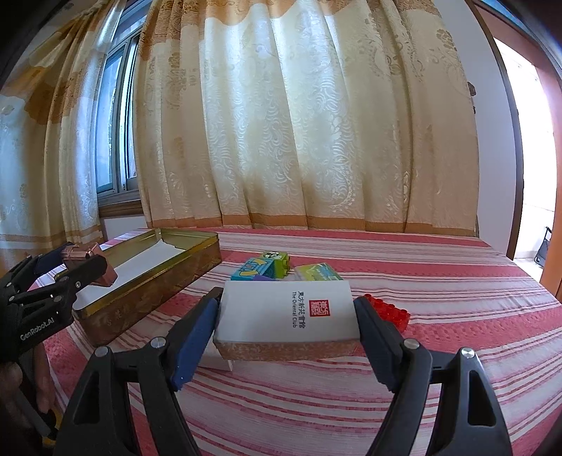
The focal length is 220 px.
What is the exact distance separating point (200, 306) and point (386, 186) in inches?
20.57

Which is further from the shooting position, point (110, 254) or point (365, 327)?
point (110, 254)

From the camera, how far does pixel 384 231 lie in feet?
1.733

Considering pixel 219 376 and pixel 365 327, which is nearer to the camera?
pixel 365 327

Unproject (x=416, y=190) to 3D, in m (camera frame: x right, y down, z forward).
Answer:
(0.332, -0.127, 0.458)

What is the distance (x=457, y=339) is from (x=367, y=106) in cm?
51.7

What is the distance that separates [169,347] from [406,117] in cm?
59.2

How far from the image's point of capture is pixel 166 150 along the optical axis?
55.8 centimetres

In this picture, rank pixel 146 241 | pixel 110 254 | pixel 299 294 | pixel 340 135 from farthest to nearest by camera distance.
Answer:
pixel 340 135 > pixel 146 241 > pixel 110 254 > pixel 299 294

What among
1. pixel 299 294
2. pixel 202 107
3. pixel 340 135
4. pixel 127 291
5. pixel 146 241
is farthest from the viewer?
pixel 202 107

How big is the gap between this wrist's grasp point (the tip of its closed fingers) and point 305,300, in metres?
0.019

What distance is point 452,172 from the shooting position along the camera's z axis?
414 mm

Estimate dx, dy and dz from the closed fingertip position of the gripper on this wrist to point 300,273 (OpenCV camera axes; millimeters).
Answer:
(21, 6, 158)

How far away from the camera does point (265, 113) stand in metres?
0.467

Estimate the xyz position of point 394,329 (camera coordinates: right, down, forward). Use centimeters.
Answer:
(4.7, 3.7, 7.7)

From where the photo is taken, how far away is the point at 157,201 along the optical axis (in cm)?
64.3

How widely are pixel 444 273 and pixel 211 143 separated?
612 mm

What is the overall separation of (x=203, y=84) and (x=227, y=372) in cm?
66.0

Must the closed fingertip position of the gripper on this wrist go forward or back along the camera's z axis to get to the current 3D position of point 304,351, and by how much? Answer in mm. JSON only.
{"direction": "back", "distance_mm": 31}

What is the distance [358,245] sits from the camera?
0.448 meters

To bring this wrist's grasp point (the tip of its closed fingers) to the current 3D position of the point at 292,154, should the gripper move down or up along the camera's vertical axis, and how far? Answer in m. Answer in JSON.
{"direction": "up", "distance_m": 0.253}

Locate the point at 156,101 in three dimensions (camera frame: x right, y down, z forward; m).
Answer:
(-0.413, -0.455, 0.495)

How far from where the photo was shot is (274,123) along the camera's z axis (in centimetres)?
47.1

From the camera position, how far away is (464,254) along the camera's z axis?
35.3cm

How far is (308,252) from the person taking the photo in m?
0.424

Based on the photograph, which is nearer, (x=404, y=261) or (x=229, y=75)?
(x=404, y=261)

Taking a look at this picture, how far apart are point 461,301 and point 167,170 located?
0.779m
